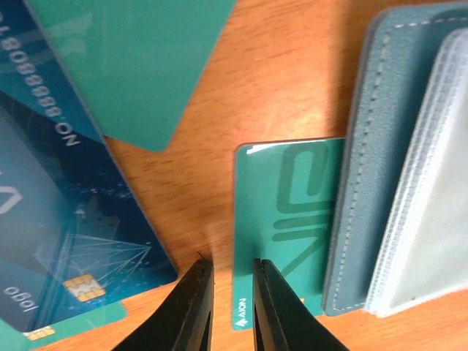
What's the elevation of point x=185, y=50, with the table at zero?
0.0 cm
